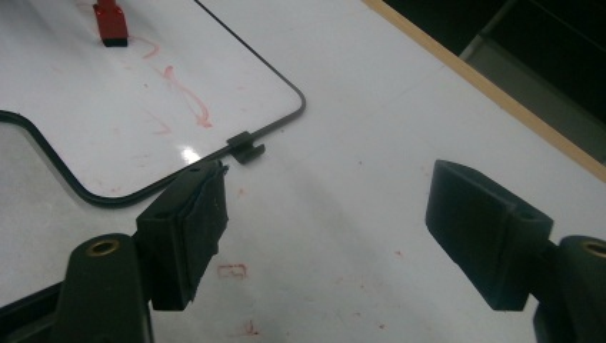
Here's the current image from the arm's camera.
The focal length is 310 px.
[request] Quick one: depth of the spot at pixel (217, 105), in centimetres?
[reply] 21.0 centimetres
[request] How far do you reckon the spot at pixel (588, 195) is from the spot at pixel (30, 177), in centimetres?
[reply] 44.2 centimetres
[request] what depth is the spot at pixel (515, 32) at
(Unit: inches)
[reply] 51.7 inches
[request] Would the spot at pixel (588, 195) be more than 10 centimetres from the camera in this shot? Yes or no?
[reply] Yes
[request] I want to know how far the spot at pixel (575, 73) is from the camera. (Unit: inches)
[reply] 48.9 inches
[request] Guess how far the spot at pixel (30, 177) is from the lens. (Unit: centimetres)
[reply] 14.6 centimetres
